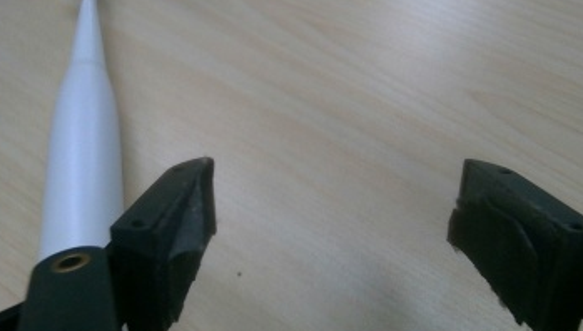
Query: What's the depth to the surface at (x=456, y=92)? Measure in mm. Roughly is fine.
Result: 184 mm
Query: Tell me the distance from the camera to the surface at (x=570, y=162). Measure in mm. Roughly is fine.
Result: 166 mm
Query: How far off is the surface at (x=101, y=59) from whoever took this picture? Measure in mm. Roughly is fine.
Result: 175 mm
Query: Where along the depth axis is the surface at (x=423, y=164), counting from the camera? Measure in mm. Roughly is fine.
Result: 162 mm
